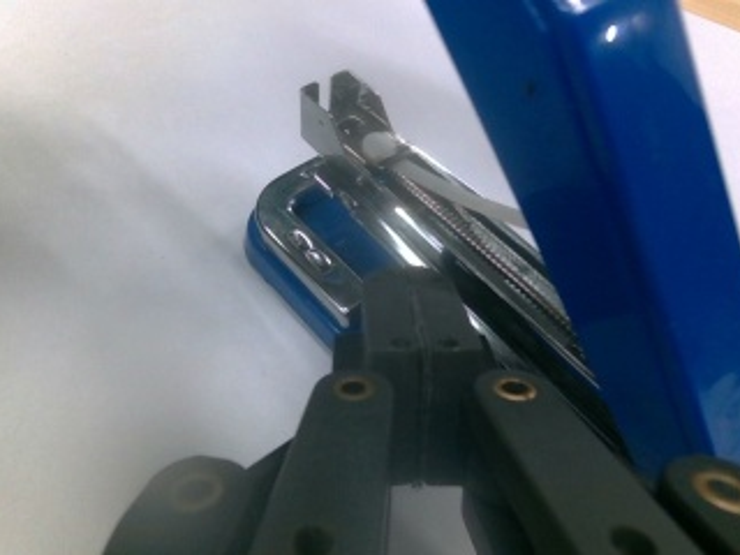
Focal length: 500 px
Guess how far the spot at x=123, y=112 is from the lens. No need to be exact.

Close to 177 mm.

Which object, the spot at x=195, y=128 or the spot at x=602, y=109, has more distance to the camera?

The spot at x=195, y=128 lies farther out.

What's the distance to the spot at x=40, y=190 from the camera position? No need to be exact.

152 mm from the camera.

